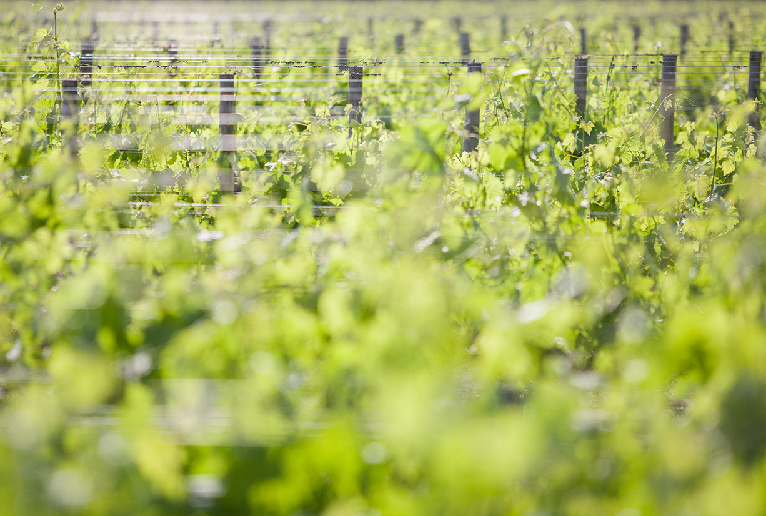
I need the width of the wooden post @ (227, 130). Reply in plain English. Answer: I'd put it at 0.08 metres.
